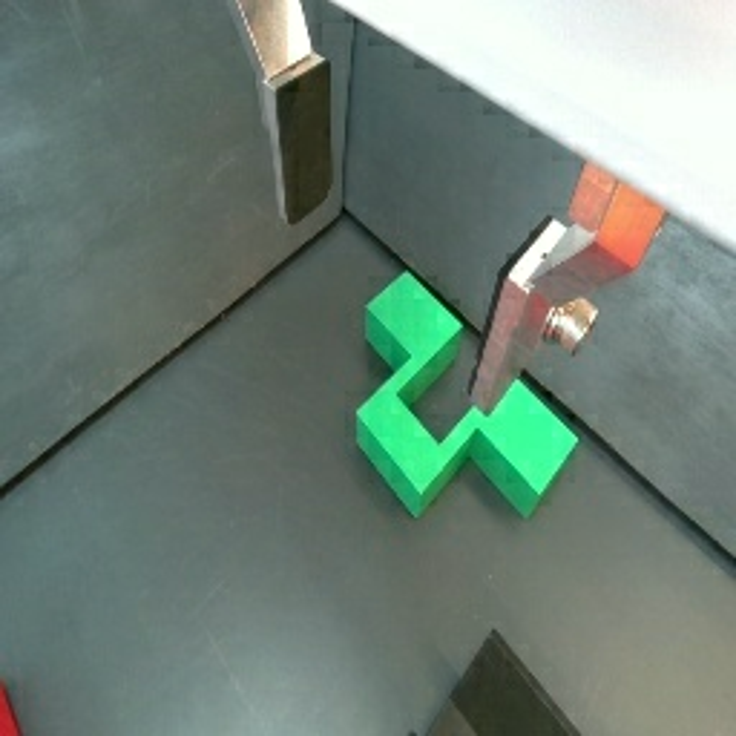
Give me the range from the camera to the spot at pixel (720, 530). Answer in m.
=> around 0.287 m
What's the z-distance of the spot at pixel (386, 47) from the camera (m)?
=> around 0.410 m
How much distance separates the camera from the spot at pixel (30, 418) (m)?
=> around 0.311 m
Let me know the depth of the spot at pixel (375, 386). Answer in m.
=> around 0.352 m
